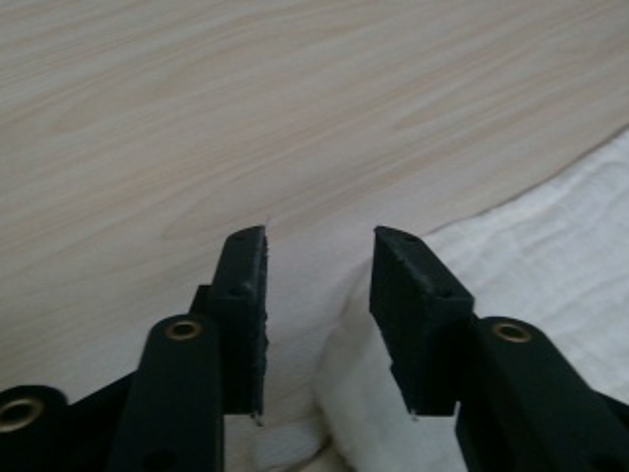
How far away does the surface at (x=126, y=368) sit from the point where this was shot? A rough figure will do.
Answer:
12 centimeters
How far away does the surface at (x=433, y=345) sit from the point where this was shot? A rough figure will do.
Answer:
8 centimeters
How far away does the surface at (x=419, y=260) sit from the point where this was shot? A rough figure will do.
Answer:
9 centimeters
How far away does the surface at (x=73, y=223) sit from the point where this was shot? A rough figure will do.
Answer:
14 centimeters
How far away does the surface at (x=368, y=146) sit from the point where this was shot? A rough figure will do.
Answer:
17 centimeters
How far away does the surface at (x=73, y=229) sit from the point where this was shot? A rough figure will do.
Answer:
14 centimeters
